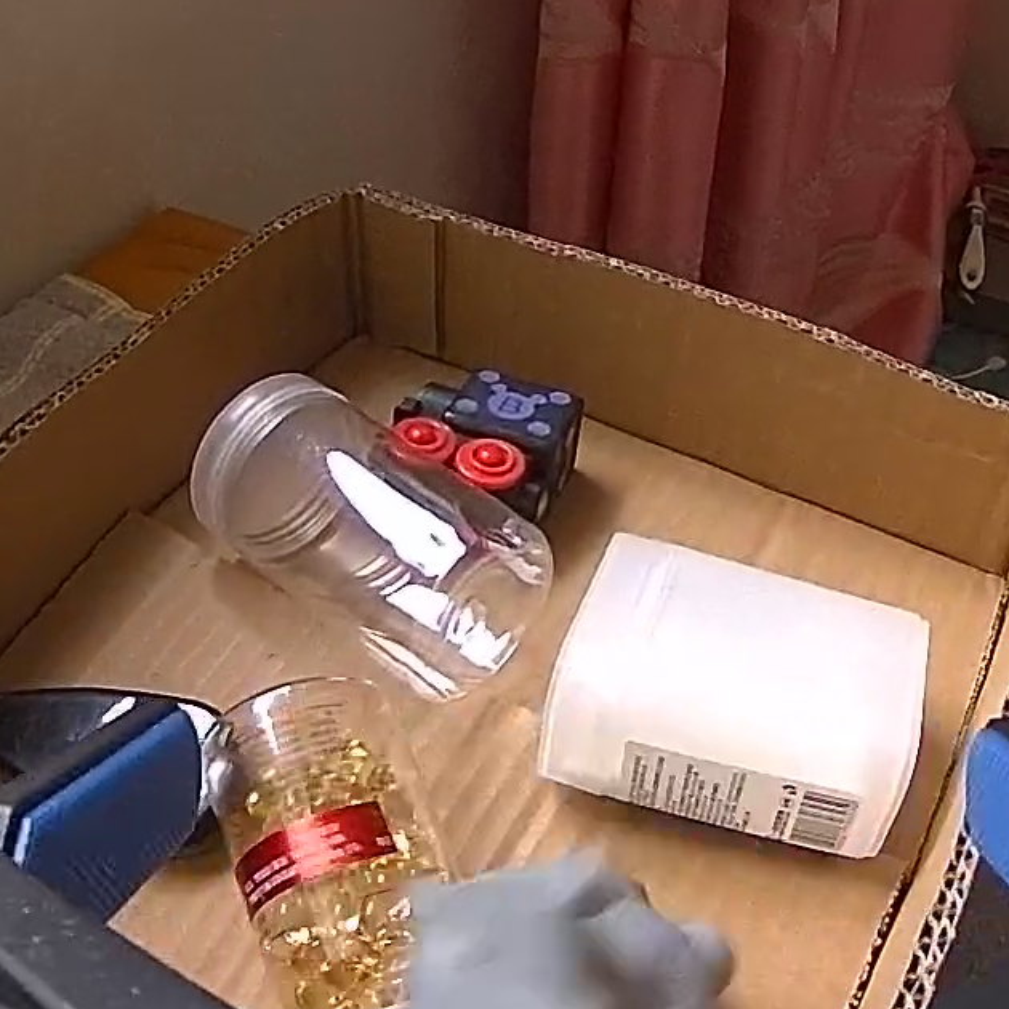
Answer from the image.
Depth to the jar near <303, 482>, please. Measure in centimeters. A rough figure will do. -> 31 cm
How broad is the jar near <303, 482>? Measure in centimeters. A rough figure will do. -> 5 cm
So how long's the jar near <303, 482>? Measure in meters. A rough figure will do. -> 0.10 m
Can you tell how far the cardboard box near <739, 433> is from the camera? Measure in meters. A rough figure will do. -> 0.37 m
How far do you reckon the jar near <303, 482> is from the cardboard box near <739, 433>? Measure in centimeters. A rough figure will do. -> 14 cm
